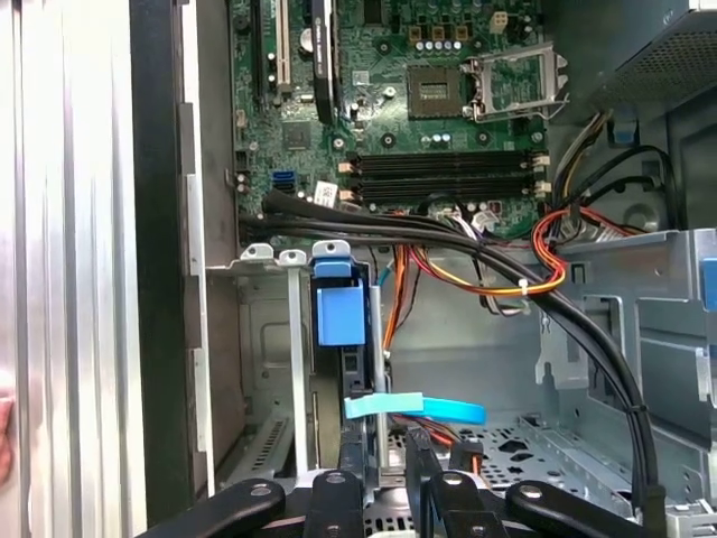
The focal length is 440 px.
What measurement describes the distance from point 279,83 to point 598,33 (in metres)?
0.222

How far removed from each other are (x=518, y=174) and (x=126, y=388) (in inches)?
14.12

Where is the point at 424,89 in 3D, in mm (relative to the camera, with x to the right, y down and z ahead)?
(52, -146, 350)

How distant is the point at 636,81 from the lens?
0.285m

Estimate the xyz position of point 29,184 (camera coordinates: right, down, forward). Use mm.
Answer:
(-269, -73, 358)

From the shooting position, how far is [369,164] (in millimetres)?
343

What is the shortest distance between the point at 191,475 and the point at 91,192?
0.896ft

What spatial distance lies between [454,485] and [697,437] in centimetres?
17.8

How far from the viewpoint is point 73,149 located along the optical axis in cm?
35.9

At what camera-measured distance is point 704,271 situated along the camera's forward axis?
202 mm

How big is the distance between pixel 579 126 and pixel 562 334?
0.579 feet

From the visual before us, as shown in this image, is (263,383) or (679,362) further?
(263,383)

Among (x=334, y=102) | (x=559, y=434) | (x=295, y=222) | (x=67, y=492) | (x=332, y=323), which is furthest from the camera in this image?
(x=67, y=492)

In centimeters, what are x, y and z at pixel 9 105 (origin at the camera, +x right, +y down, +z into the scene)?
(-28.5, -13.7, 35.8)

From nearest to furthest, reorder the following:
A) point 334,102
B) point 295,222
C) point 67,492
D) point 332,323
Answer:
point 332,323 → point 295,222 → point 334,102 → point 67,492

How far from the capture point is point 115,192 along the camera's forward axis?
0.360 metres

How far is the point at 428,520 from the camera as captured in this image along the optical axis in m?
0.112

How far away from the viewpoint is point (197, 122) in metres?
0.196

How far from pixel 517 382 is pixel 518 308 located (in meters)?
0.076

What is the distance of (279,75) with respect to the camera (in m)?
0.333

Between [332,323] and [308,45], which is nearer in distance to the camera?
[332,323]

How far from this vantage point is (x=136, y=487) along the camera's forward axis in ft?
1.176

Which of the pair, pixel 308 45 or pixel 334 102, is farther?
pixel 308 45
